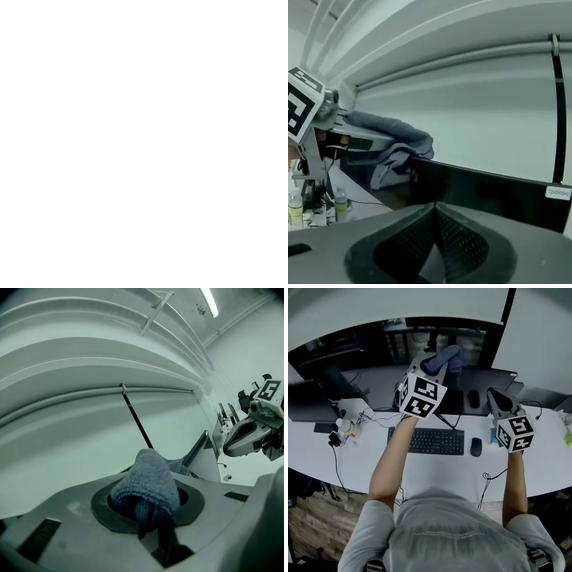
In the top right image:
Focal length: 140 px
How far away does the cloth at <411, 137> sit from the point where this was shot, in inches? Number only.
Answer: 9.5
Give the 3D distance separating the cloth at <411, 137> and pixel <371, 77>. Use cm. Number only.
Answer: 122.5
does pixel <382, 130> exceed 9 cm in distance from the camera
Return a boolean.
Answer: true
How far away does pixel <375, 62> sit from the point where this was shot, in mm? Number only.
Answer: 938
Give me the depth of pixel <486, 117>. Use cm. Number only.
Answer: 56.8
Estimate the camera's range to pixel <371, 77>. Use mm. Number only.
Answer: 1181
